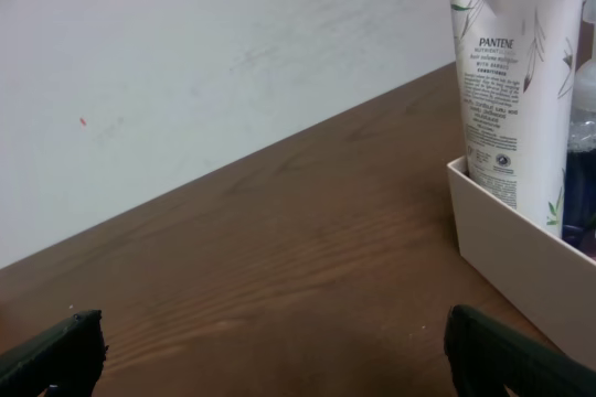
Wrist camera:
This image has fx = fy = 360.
three-part gripper move to the white tube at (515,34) (cm; use signs: + is left and down and forward)	(-11.6, -6.8, +11.1)
